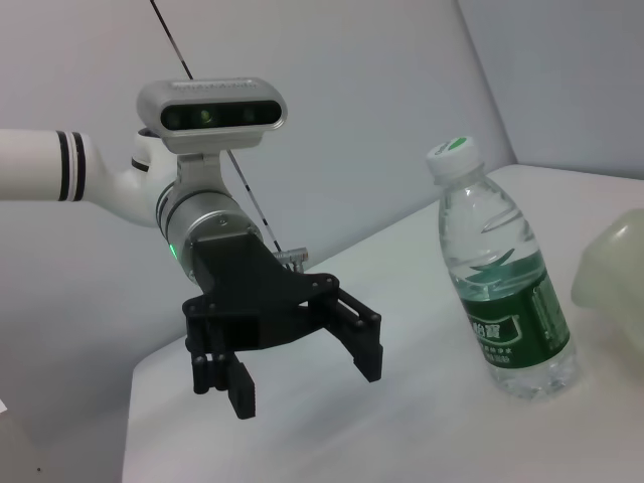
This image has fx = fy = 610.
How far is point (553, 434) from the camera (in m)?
0.37
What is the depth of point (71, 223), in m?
0.75
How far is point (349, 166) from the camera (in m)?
0.84
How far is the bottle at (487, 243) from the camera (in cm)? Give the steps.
Actual size ~ 17.8 cm
Edge pixels: (447, 142), (547, 395)
Apparent size = sqrt((547 - 447)**2 + (395 - 142)**2) = 272 px
Distance = focal length * actual size / apparent size = 610 * 17.8 / 272 = 39.9 cm
